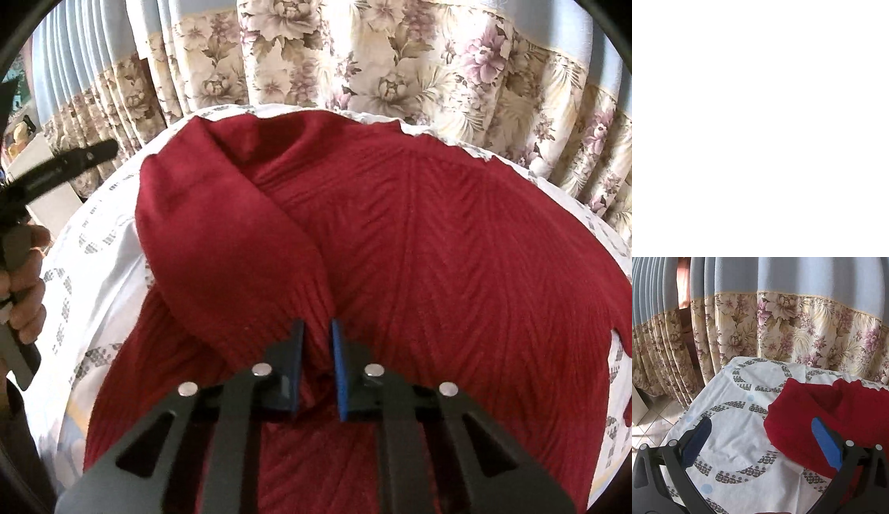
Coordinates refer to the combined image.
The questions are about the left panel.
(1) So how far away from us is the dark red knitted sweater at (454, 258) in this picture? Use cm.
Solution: About 15.1 centimeters.
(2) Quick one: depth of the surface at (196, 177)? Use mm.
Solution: About 194 millimeters.
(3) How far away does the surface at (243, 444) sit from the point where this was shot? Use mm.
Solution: About 46 millimeters.
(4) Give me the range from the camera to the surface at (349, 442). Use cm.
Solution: About 9.4 centimeters.
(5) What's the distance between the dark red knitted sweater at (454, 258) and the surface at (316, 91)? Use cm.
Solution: About 55.5 centimeters.
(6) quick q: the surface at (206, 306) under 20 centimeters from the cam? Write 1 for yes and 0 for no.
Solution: 1
